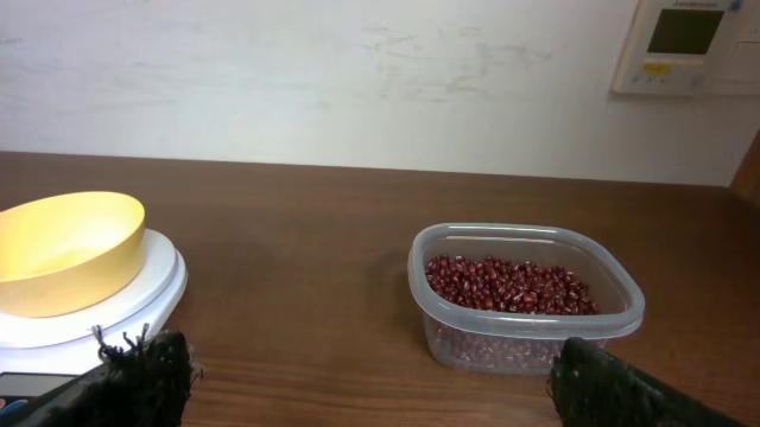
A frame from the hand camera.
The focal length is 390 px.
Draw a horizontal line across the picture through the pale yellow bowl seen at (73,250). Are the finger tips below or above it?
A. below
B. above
A
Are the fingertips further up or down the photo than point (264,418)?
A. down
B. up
B
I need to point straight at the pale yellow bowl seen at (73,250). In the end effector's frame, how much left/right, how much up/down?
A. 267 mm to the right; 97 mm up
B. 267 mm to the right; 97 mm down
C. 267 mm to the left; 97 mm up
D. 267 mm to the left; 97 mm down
D
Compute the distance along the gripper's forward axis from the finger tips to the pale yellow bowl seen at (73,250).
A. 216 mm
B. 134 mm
A
